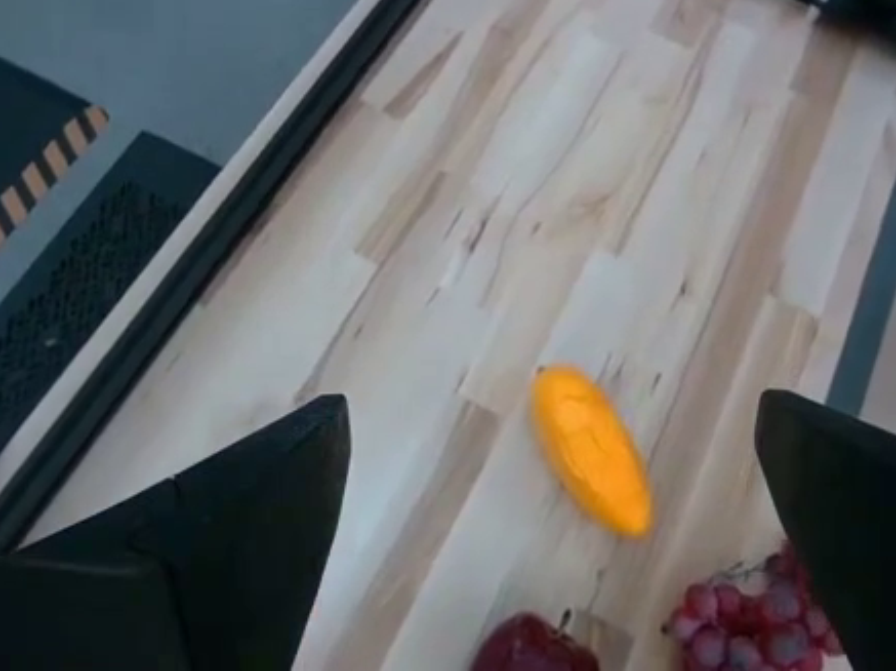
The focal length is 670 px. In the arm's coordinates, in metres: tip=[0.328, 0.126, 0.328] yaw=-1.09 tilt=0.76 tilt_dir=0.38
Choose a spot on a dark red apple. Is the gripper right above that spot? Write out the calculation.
Dark red apple: at (530, 639)
Where the gripper would land: (460, 552)
Error right in the image ≈ 0.036 m
Error up in the image ≈ -0.047 m
Image right, in the arm's axes = (cos(yaw), sin(yaw)) = (cos(-1.09), sin(-1.09)) = (0.462, -0.887)
Image up, in the arm's axes = (-sin(yaw), cos(yaw)) = (0.887, 0.462)
Move = error right × image right + error up × image up = 0.036 × (0.462, -0.887) + (-0.047) × (0.887, 0.462) = (-0.025, -0.054) m
Target = tip + move = (0.328, 0.126) + (-0.025, -0.054) = (0.303, 0.072) m
Length of the move = √((-0.025)² + (-0.054)²) = 0.060 m
Lined up (within 0.02 m)? 0.060 ≥ 0.02, so no
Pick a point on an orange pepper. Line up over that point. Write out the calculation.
Orange pepper: at (589, 446)
Where the gripper would land: (460, 552)
Error right in the image ≈ 0.074 m
Error up in the image ≈ 0.057 m
Image right, in the arm's axes = (cos(yaw), sin(yaw)) = (cos(-1.09), sin(-1.09)) = (0.462, -0.887)
Image up, in the arm's axes = (-sin(yaw), cos(yaw)) = (0.887, 0.462)
Move = error right × image right + error up × image up = 0.074 × (0.462, -0.887) + 0.057 × (0.887, 0.462) = (0.085, -0.039) m
Target = tip + move = (0.328, 0.126) + (0.085, -0.039) = (0.413, 0.087) m
Length of the move = √(0.085² + (-0.039)²) = 0.094 m
Lined up to begin with (within 0.02 m)? 0.094 ≥ 0.02, so no
